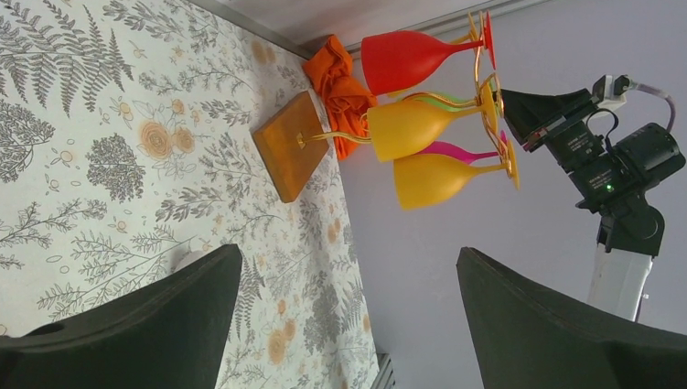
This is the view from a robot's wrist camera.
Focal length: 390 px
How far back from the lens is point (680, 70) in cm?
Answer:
Looks like 71.4 centimetres.
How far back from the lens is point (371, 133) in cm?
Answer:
Looks like 55.5 centimetres.
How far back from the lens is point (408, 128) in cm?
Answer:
Looks like 54.4 centimetres.
